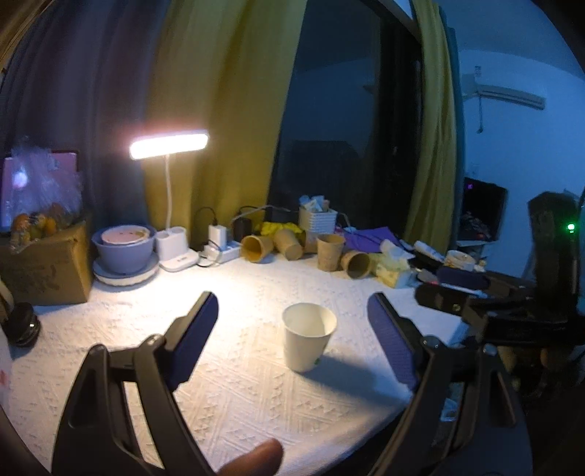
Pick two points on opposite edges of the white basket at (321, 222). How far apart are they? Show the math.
Physical span ≈ 12.0 cm
Edges: (298, 219), (335, 222)
Span in pixels = √((335 - 298)² + (222 - 219)²) = 37 px
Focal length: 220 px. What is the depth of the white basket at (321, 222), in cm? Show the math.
Depth = focal length · physical span / span in pixels = 220 · 12.0 / 37 = 71.4 cm
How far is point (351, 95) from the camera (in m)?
1.086
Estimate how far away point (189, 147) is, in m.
0.384
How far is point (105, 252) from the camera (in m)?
0.330
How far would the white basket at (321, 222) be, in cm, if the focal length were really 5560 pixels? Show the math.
Depth = focal length · physical span / span in pixels = 5560 · 12.0 / 37 = 1803.2 cm
